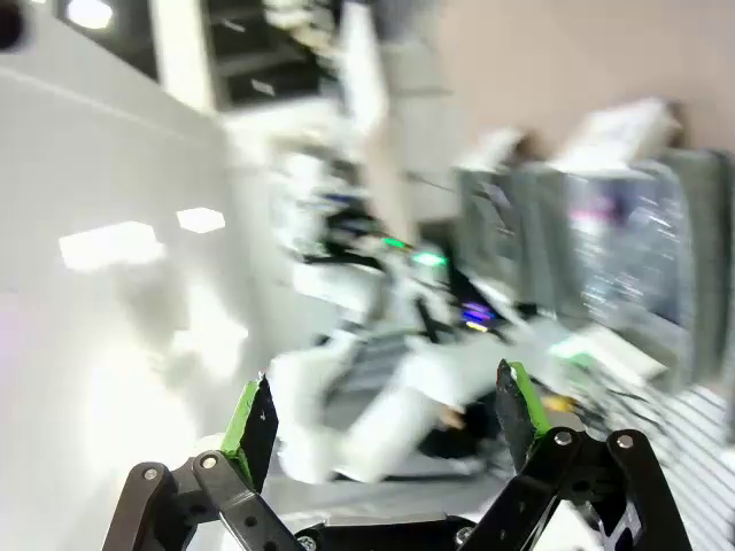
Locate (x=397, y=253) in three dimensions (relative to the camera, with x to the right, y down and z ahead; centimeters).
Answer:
(15.1, -14.8, 208.2)

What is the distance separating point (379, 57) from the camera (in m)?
1.775

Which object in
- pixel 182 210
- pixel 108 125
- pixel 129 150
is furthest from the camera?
pixel 182 210

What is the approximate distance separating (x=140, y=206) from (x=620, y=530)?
3.174 m

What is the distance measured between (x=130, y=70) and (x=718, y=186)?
367.0cm

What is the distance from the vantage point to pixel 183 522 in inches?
3.65

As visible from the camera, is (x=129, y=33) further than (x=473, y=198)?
Yes

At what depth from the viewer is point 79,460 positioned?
4.748ft

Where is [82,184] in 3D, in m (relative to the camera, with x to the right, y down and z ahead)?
(-1.652, -0.571, 1.982)

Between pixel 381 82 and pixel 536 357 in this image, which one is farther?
pixel 381 82

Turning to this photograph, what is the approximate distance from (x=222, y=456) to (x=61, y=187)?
237.8cm

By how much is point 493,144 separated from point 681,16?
0.483 metres

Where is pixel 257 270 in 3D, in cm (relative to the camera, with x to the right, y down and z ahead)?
(-154.7, -17.6, 576.7)

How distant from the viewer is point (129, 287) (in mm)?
2344

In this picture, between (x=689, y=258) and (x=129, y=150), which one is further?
(x=129, y=150)

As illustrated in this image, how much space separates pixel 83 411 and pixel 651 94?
2.224 meters

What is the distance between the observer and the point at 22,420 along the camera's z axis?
1.173 meters

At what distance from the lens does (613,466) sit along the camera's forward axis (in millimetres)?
85

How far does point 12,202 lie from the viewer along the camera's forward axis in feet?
4.439

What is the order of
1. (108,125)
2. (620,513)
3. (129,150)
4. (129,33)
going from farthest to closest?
(129,33)
(129,150)
(108,125)
(620,513)

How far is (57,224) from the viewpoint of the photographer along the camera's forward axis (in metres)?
1.715

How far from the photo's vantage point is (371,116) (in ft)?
6.620

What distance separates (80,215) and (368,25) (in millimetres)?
1821
